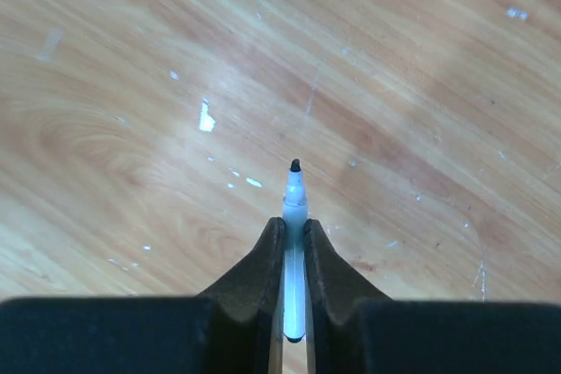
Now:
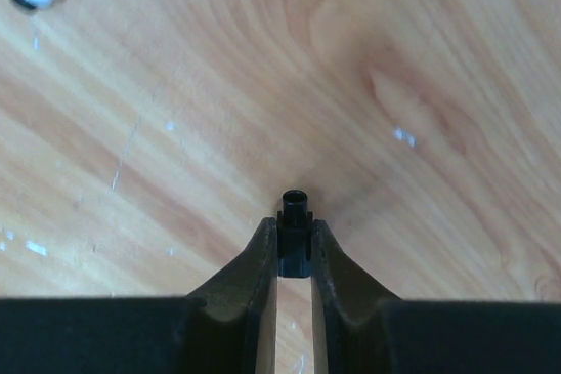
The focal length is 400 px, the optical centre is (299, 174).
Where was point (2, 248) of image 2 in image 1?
[230, 186]
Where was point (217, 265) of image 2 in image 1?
[390, 169]
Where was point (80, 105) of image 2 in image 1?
[285, 51]
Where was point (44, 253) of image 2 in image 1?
[259, 185]
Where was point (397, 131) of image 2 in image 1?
[509, 11]
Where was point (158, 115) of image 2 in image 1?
[335, 44]
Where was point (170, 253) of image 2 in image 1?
[352, 164]
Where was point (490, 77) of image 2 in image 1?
out of view
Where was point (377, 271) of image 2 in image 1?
[527, 146]
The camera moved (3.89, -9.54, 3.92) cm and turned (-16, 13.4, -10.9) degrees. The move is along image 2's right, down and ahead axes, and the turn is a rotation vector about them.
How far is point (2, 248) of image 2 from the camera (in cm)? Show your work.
Match in image 1: (230, 186)
Lens distortion: small
Corrected for the turn = (230, 186) rotated by (16, -13.4, 10.9) degrees = (133, 44)
Shift in y = 44 − 248 = -204 px
Pixels from centre = 44 − 174 = -130 px
Depth = (focal length × move down − pixels from centre × move ahead) / shift = (400 × (-9.54) − (-130) × 3.92) / (-204) = (-3816 − (-509.6)) / (-204) = -3306.4 / (-204) = 16.2 cm
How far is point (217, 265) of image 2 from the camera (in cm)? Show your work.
Match in image 1: (390, 169)
Lens distortion: small
Corrected for the turn = (390, 169) rotated by (16, -13.4, 10.9) degrees = (307, 65)
Shift in y = 65 − 265 = -200 px
Pixels from centre = 65 − 174 = -109 px
Depth = (focal length × move down − pixels from centre × move ahead) / shift = (400 × (-9.54) − (-109) × 3.92) / (-200) = (-3816 − (-427.28)) / (-200) = -3388.72 / (-200) = 16.9 cm
